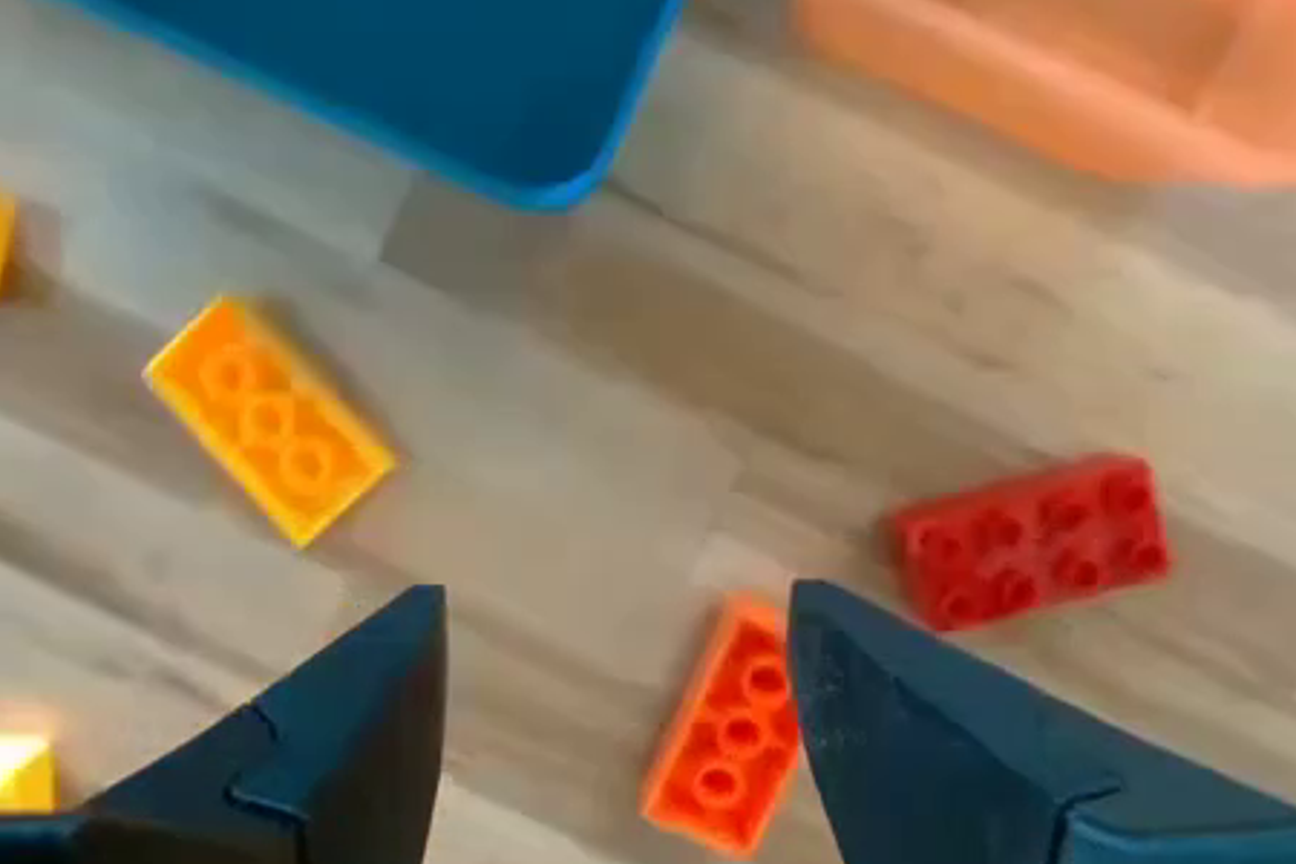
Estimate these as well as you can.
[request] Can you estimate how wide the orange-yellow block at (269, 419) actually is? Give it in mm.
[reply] about 39 mm
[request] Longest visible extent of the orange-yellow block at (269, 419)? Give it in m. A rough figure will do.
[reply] about 0.07 m
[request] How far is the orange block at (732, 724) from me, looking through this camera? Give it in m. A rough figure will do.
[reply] about 0.26 m
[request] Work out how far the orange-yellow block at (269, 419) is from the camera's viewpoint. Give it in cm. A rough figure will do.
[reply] about 25 cm
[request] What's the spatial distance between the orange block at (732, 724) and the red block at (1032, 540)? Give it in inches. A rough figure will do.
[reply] about 4 in
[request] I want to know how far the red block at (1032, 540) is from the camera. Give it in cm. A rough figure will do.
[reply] about 24 cm
